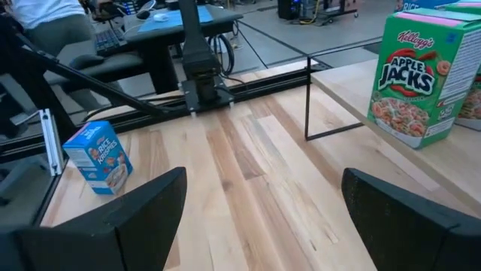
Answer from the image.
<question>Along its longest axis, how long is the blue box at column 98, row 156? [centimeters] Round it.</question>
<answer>13 centimeters.</answer>
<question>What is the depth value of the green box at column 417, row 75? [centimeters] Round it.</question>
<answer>23 centimeters.</answer>
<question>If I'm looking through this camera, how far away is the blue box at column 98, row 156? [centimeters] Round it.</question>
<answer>42 centimeters.</answer>
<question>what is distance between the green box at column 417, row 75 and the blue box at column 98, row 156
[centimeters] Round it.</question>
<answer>47 centimeters.</answer>
